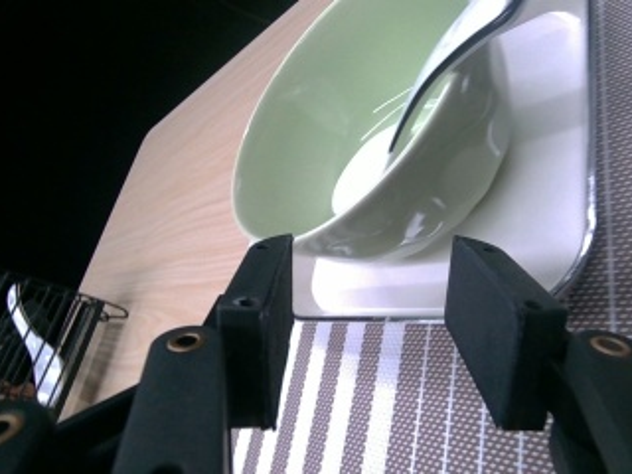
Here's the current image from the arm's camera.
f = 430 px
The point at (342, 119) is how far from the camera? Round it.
Approximately 21 centimeters
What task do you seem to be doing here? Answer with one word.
Tidying
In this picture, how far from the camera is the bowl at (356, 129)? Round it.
Approximately 21 centimeters
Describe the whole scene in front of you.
A pale green bowl is tilted against a shallow white tray with a dark rim, and a white utensil with a dark edge rests in the bowl. The tray sits on a striped woven mat on a light wood surface, with your two black gripper fingers in the foreground. At the lower left there is a black wire rack with a white utensil in it, and the area beyond the table is dark.
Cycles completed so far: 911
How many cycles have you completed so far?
911 cycles
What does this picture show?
Your black gripper fingers are open in front of a tilted pale green bowl and a white tray on a striped mat.
